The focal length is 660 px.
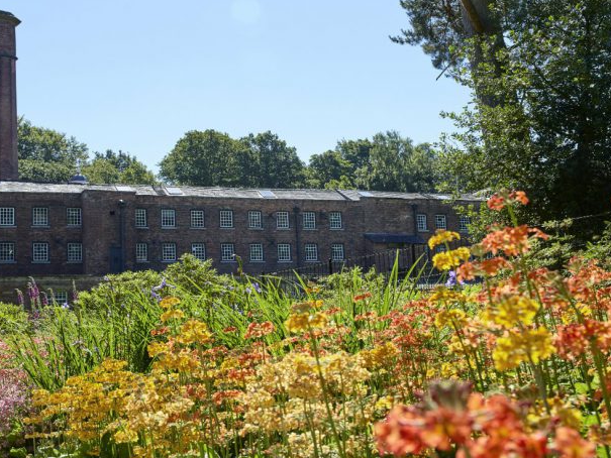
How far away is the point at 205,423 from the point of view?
3.40 meters

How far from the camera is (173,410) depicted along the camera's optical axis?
274cm

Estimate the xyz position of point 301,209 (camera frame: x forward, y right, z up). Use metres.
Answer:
(43.96, -0.27, 1.30)

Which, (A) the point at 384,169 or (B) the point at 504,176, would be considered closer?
(B) the point at 504,176

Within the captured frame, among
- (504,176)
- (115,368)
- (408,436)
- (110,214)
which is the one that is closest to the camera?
(408,436)

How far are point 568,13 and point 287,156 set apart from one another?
53173 mm

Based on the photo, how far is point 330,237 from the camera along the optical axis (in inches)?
1738

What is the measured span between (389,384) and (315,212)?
1594 inches

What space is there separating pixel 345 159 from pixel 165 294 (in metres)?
70.5

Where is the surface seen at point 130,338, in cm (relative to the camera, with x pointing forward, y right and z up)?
(619, -163, -102)

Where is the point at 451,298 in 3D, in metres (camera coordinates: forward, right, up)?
(2.57, 0.57, -0.27)

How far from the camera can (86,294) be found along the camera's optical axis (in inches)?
459

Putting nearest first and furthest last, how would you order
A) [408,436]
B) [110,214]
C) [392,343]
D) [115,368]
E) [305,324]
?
[408,436], [305,324], [392,343], [115,368], [110,214]

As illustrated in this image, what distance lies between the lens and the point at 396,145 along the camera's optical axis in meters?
71.2

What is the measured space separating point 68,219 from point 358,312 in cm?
3714

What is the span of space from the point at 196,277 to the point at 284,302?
7023 mm

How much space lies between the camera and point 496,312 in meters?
1.57

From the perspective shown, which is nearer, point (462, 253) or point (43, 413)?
point (462, 253)

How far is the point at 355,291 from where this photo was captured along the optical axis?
620cm

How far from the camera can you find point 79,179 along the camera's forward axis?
4870cm

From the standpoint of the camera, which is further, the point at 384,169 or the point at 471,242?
the point at 384,169

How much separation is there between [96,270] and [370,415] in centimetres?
3784

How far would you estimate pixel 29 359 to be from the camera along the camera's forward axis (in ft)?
20.1
